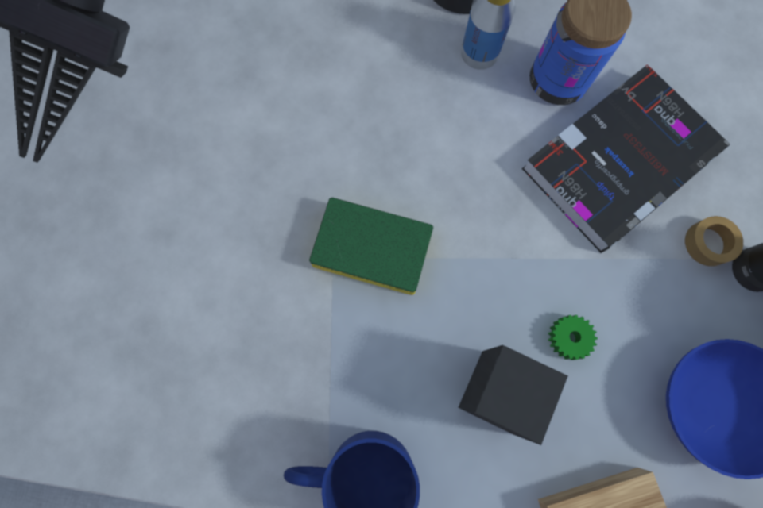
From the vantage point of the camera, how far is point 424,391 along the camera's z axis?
52.5cm

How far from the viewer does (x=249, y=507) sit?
0.500 meters

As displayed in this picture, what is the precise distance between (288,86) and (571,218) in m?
0.343

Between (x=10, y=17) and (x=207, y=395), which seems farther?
(x=207, y=395)

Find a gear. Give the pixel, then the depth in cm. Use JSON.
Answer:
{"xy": [580, 334], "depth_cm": 52.4}

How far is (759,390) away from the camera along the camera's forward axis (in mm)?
517

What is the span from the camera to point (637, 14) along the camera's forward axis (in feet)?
2.058

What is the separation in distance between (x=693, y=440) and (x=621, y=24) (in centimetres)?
39.4

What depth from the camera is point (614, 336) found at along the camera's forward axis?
0.539 m

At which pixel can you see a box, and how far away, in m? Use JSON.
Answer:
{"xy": [513, 393], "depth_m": 0.437}

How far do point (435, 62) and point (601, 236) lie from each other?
0.267m

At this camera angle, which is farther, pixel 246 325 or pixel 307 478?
pixel 246 325

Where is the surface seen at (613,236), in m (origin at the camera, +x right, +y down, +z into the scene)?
(0.233, -0.017, 0.538)

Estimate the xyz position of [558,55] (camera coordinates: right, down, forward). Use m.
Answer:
(0.173, -0.194, 0.525)

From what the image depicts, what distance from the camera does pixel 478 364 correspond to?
1.694ft

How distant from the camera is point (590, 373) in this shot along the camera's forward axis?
0.531 m

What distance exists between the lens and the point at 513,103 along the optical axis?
599mm

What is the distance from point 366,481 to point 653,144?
0.449m

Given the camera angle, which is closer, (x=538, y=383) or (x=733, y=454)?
(x=538, y=383)
